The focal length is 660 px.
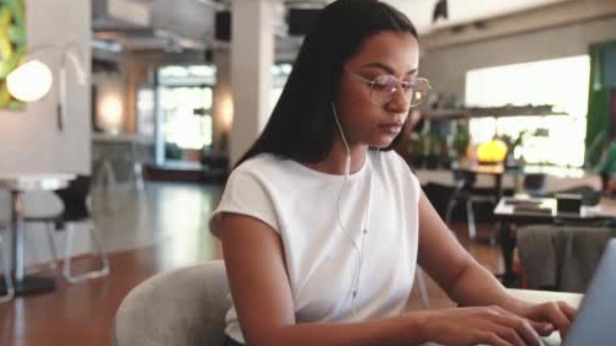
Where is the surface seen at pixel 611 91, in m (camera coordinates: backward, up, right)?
(-9.30, 1.14, 4.25)

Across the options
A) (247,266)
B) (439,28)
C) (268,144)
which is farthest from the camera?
(439,28)

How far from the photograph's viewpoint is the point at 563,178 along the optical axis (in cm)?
851

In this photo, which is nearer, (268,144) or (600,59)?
(268,144)

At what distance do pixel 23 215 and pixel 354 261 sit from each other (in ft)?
17.1

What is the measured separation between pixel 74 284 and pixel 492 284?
463 cm

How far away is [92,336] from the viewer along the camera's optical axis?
3.88 metres

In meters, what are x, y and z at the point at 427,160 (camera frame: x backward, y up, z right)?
(-9.21, 0.18, 1.67)

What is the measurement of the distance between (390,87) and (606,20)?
9.33 meters

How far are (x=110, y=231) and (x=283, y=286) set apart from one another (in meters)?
7.31

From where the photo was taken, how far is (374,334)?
37.7 inches

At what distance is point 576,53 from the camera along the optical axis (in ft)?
32.5

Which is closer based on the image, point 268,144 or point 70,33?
point 268,144

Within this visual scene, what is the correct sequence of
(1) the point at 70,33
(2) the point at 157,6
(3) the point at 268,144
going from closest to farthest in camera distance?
(3) the point at 268,144 → (1) the point at 70,33 → (2) the point at 157,6

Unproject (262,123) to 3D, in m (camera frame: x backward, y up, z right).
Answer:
(-9.40, 0.71, -0.65)

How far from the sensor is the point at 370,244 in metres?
1.25

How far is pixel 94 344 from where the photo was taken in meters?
3.74

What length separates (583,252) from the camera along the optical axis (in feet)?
8.81

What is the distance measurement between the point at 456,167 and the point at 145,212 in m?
4.69

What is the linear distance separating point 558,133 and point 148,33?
7.63m

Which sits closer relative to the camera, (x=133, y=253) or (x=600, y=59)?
(x=133, y=253)

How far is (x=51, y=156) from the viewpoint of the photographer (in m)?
6.12

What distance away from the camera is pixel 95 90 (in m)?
16.5
